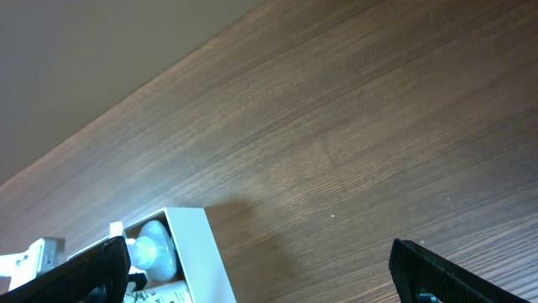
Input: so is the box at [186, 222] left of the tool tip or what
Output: Yes
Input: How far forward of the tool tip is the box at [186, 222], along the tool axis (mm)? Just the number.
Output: 240
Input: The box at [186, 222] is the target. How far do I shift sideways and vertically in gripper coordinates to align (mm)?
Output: left: 117 and down: 185
